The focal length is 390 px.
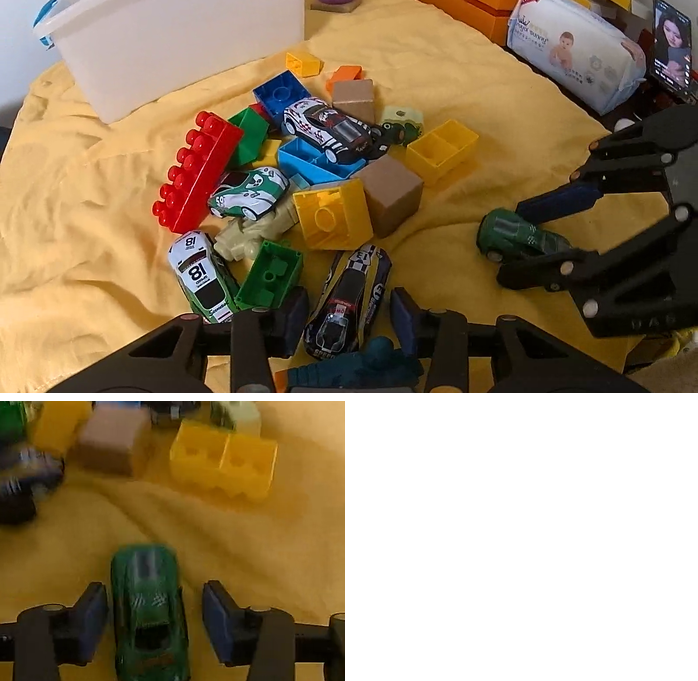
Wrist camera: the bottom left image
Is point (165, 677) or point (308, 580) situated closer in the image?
point (165, 677)

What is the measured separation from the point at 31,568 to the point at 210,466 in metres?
0.10

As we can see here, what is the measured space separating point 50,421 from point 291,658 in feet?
0.51

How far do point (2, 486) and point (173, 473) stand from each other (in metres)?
0.08

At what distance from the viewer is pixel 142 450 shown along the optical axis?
0.607 feet

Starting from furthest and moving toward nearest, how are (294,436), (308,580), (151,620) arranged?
(294,436) → (308,580) → (151,620)

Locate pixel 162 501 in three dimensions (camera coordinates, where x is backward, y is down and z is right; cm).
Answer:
(-18.6, -1.9, -0.5)

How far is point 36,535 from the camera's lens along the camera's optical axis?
0.586 feet

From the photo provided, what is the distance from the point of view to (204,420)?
8.21 inches

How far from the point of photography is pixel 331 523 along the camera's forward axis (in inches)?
7.00

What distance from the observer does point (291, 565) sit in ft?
0.55

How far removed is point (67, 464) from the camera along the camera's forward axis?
0.629ft

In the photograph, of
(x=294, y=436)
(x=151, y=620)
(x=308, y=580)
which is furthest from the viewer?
(x=294, y=436)

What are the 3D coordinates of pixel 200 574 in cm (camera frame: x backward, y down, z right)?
(-16.9, 1.5, 1.2)

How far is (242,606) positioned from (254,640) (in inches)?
2.64

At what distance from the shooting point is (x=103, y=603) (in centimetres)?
12.3

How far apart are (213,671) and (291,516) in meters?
0.08

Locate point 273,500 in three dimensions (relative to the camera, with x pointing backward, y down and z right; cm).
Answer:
(-18.4, -1.9, 4.9)

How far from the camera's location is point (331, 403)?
214 mm

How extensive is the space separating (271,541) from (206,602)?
0.06 m

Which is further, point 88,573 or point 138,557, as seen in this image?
point 88,573

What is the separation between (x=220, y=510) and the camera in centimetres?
18.2
